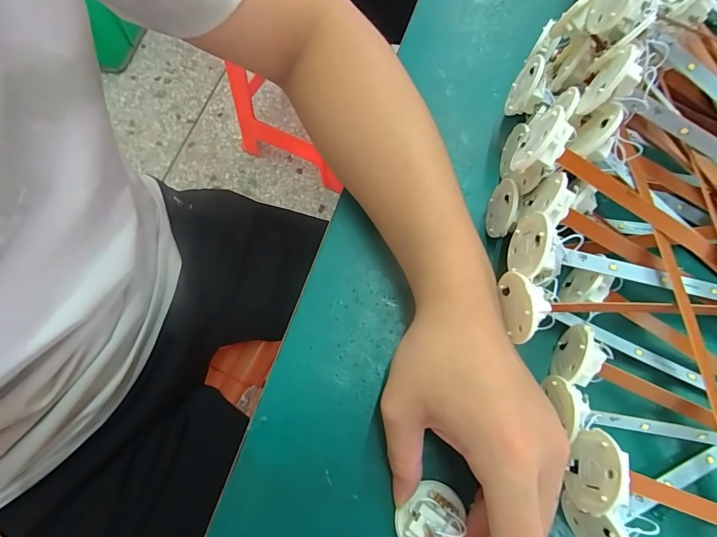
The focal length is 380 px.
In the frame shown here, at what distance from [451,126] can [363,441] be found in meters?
0.239

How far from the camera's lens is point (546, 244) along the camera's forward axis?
0.655 feet

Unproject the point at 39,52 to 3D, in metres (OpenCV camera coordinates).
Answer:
(-0.151, -0.102, 0.181)

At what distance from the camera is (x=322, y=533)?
21.1cm

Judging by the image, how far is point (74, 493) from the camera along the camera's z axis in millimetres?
342

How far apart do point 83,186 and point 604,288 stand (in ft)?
1.073

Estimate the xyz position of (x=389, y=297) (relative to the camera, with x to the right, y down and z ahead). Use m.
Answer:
(0.021, 0.020, 0.259)

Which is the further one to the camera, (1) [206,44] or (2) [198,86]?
(2) [198,86]

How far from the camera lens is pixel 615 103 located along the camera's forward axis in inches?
8.32

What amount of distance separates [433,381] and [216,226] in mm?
351

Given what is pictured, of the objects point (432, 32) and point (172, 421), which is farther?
point (172, 421)

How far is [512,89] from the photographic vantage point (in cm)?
27.4

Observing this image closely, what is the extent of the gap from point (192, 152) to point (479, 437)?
4.092 feet

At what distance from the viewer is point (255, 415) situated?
232 mm

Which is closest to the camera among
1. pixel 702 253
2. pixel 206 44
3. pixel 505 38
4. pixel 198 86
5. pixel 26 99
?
pixel 26 99

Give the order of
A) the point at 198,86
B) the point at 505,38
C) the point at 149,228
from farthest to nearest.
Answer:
the point at 198,86, the point at 149,228, the point at 505,38

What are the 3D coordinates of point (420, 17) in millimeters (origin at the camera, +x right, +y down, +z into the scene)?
(56, -227, 346)

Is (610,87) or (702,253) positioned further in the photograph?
(702,253)

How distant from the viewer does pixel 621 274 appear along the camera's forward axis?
219mm

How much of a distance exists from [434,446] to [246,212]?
0.346 metres

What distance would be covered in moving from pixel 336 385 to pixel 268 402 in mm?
43

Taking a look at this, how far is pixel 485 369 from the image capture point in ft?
0.593

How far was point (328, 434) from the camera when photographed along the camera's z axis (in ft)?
0.754
